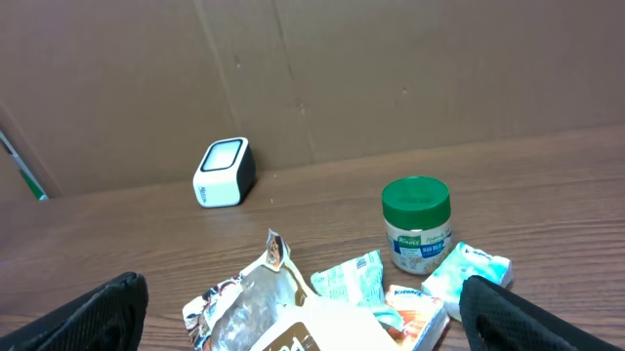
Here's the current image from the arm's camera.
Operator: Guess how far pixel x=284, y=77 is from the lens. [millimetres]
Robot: around 599 millimetres
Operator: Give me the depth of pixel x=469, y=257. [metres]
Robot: around 0.300 metres
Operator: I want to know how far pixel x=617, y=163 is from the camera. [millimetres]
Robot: around 423 millimetres
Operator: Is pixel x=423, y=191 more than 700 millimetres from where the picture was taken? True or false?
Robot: false
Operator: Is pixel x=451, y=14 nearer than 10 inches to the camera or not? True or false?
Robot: false
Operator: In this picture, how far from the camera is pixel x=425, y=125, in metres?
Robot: around 0.582 metres
